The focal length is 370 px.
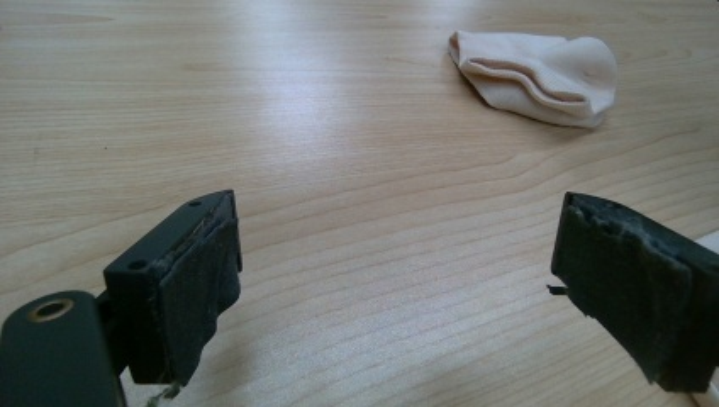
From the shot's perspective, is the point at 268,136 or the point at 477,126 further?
the point at 477,126

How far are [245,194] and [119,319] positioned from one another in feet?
0.283

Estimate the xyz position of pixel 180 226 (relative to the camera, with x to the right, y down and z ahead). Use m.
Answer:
(-0.036, 0.005, 0.073)

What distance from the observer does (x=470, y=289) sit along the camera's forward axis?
0.134 metres

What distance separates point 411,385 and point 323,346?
0.094 feet

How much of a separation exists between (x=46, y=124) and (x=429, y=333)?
171 millimetres

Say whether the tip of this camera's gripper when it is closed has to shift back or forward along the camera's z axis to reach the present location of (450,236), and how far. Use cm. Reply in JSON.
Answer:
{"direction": "forward", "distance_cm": 3.4}

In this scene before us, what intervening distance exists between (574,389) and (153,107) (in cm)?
19.9

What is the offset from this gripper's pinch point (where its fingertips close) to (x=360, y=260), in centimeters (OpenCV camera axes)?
(-0.9, 1.3, 2.0)

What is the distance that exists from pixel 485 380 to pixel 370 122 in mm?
125

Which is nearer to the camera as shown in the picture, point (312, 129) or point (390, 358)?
point (390, 358)

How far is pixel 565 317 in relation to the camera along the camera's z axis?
13.2 centimetres

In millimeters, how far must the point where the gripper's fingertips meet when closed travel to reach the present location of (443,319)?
38

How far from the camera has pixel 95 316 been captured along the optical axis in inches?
2.31

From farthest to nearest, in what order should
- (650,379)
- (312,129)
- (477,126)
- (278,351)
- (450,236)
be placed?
(477,126) → (312,129) → (450,236) → (278,351) → (650,379)

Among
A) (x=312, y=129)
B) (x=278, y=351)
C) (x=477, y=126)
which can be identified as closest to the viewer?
(x=278, y=351)

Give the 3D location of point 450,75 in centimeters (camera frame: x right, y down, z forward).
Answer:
(5.7, -8.1, 23.1)

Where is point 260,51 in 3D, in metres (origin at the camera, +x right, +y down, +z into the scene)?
(-0.057, -0.088, 0.212)

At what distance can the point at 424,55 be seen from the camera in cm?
24.3

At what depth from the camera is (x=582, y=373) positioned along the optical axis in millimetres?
120

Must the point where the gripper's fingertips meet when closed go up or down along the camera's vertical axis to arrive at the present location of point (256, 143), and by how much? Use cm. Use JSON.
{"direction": "up", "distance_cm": 3.4}

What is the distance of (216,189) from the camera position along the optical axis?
14.3 centimetres

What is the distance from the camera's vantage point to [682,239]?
0.065 meters

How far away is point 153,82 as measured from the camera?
0.583 ft

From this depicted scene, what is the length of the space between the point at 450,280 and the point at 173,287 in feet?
0.319

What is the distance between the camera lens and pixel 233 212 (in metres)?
0.090

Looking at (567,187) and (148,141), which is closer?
(148,141)
